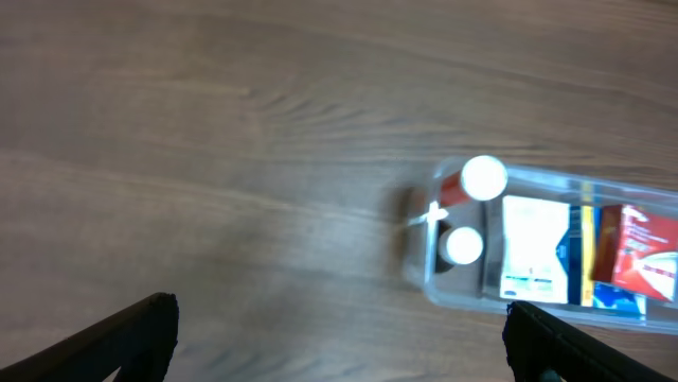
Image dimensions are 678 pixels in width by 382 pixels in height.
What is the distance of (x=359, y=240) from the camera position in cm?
38.5

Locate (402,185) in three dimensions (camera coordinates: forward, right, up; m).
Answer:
(0.402, 0.072, 0.008)

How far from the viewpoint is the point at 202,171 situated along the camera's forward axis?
373 millimetres

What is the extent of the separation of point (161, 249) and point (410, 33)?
1.272ft

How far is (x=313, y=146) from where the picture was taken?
0.395 metres

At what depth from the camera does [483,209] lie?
1.344ft

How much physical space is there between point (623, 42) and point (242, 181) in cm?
55.5

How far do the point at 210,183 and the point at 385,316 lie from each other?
0.785 feet

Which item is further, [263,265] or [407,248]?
[407,248]

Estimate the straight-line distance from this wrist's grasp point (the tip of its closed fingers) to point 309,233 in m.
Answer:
0.285

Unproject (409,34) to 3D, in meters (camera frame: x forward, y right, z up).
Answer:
(0.436, 0.088, 0.200)

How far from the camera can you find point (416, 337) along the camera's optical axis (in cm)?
37.6

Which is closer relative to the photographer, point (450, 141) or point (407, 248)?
point (407, 248)

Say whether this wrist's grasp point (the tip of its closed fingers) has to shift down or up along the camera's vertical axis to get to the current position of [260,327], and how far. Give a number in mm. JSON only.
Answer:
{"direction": "down", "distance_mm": 107}

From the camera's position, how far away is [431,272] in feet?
0.950

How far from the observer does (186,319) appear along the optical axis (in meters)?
0.348

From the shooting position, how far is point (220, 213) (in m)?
0.369

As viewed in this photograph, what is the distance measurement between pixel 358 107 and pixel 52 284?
0.369 metres

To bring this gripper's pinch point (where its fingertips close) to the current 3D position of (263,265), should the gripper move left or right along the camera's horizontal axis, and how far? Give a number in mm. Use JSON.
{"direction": "left", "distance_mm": 81}

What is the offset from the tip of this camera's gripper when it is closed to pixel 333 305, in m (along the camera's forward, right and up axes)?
(0.274, -0.006, -0.088)

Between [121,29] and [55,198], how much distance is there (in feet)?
0.656

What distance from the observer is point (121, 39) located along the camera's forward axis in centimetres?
38.5

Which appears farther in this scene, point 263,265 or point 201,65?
point 201,65

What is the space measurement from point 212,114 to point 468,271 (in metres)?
0.342

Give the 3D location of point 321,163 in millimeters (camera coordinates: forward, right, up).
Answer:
(393, -21, 32)
